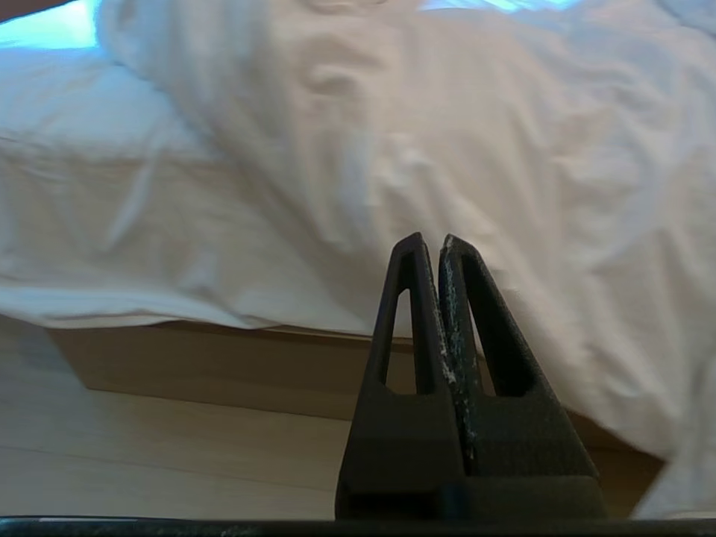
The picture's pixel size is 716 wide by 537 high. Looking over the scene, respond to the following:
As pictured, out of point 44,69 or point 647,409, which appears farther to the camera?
point 44,69

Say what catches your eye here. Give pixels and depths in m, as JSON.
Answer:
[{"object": "hanging duvet", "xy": [557, 163], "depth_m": 0.419}]

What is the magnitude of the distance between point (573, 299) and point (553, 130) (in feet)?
0.507

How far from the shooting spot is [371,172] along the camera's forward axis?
1.264 feet

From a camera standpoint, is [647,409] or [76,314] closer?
[647,409]

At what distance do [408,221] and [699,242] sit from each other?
0.246 metres

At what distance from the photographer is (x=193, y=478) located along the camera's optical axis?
808mm

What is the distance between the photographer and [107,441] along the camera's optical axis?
87.4 cm

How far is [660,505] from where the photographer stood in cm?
43.8

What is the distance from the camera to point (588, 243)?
40.4 cm

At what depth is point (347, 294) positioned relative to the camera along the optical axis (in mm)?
568

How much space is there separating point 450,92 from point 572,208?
0.528ft

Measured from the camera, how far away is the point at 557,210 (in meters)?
0.420

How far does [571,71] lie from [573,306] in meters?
0.246

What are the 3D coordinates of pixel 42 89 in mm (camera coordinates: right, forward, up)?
(-372, 607, 213)

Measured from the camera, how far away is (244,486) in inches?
31.11

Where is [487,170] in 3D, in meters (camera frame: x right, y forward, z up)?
(0.116, 0.424, 0.088)

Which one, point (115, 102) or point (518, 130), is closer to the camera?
point (518, 130)
